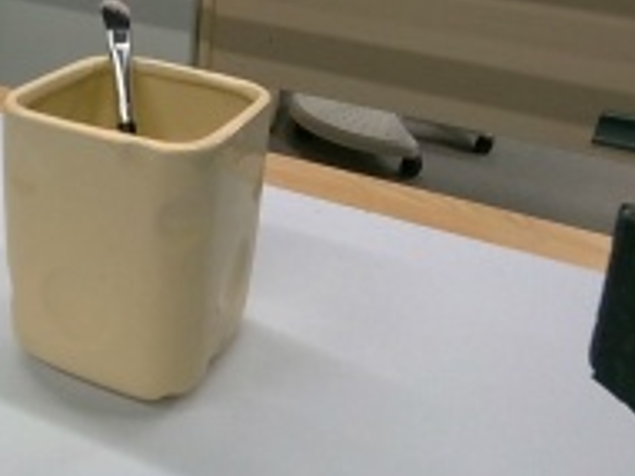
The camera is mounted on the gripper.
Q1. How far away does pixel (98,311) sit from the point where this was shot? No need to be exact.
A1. approx. 25 centimetres

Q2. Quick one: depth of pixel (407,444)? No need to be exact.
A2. approx. 28 centimetres

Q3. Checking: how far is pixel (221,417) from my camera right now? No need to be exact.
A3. approx. 27 centimetres

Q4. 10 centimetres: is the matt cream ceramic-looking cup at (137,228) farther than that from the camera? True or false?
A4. true

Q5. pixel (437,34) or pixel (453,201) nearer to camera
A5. pixel (453,201)

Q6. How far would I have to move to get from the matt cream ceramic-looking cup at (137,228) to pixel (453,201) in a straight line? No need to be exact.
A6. approx. 32 centimetres

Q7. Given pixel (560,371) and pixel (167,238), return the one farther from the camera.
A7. pixel (560,371)

